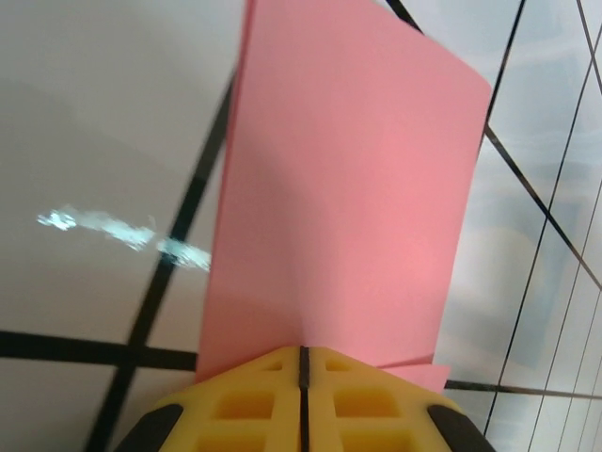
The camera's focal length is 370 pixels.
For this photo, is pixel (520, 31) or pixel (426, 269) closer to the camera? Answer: Pixel (426, 269)
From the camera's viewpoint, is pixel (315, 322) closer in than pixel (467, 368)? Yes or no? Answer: Yes
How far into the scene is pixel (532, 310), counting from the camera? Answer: ~21.7 cm
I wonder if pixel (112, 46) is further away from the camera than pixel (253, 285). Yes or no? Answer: No
